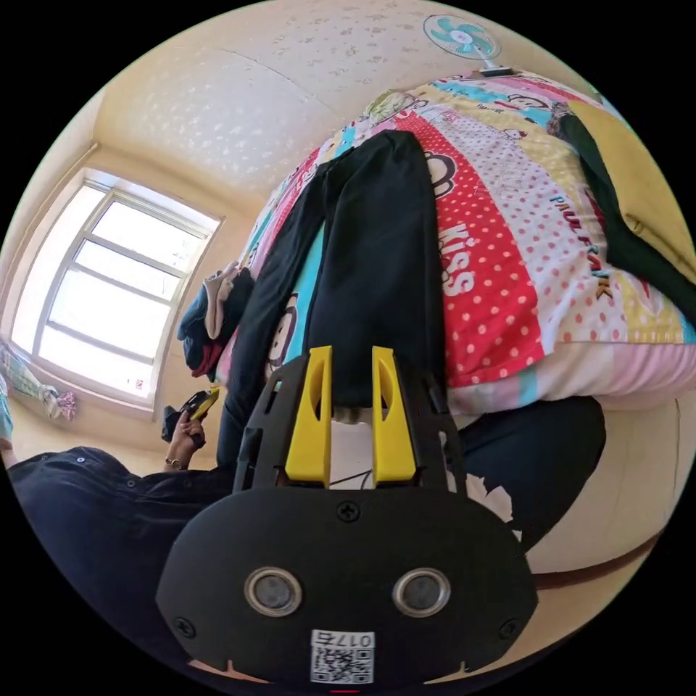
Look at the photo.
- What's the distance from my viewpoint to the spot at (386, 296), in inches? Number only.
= 8.2
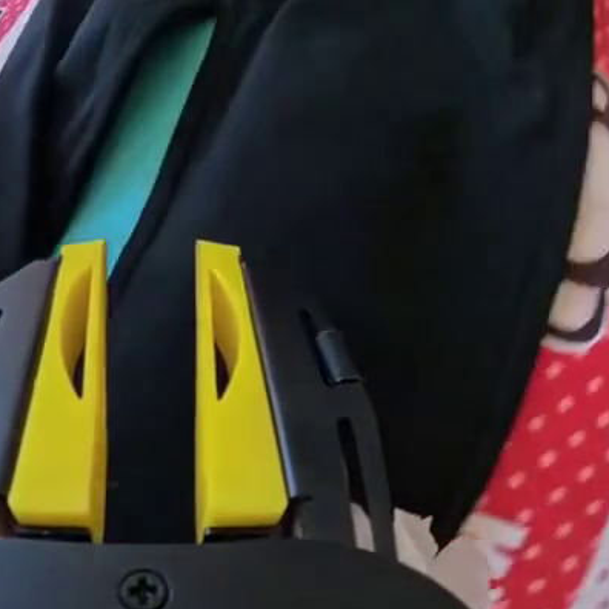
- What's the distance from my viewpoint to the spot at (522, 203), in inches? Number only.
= 8.5
